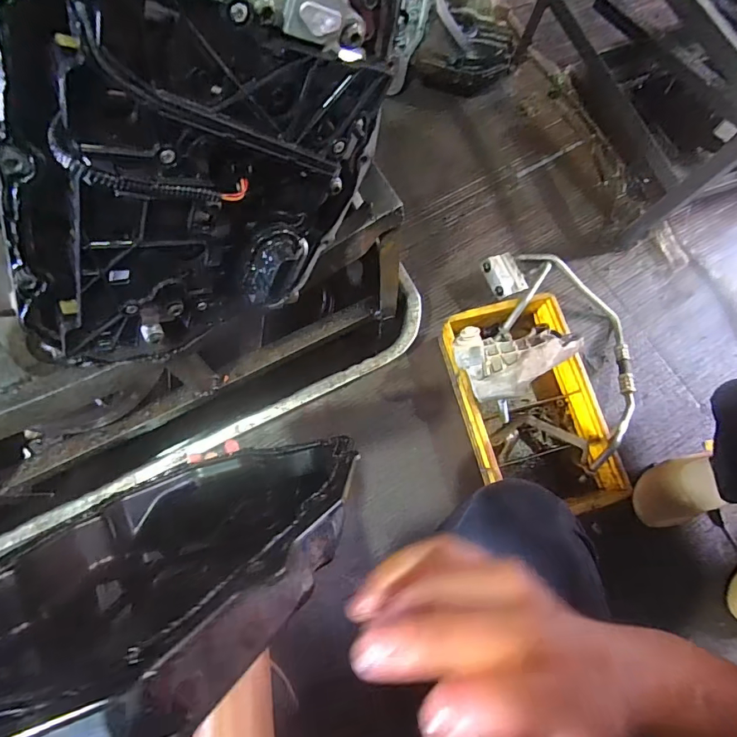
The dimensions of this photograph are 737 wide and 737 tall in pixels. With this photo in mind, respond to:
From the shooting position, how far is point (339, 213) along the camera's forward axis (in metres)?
0.39

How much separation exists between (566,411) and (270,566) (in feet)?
2.34

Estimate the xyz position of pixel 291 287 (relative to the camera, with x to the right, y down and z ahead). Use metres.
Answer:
(-0.074, -0.078, 0.429)

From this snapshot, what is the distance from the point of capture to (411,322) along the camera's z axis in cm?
71.1

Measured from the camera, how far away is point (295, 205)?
32.8cm

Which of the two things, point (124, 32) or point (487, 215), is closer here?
point (124, 32)

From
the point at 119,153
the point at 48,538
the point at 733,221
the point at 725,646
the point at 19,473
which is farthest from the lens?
the point at 733,221

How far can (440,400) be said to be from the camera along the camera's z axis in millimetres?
787

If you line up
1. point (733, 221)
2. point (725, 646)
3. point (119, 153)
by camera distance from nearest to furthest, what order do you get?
point (119, 153) < point (725, 646) < point (733, 221)

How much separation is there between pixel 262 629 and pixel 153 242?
8.64 inches

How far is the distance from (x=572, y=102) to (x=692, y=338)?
1.879 feet

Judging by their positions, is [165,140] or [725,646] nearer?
[165,140]

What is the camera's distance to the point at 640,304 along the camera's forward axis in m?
0.84

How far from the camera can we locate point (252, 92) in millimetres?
227

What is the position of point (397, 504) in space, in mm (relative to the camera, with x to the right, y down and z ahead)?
(49, 227, 747)

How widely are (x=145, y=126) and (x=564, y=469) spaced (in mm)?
833

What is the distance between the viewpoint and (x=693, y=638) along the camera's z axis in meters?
0.70

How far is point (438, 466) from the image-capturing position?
2.483 feet

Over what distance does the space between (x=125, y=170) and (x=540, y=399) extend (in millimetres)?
726

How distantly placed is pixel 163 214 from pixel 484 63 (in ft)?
3.00

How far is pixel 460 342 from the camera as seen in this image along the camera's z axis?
0.68 metres

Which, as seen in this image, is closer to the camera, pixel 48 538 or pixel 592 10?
pixel 48 538

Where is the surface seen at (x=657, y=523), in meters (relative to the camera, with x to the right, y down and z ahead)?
(0.470, 0.252, 0.726)
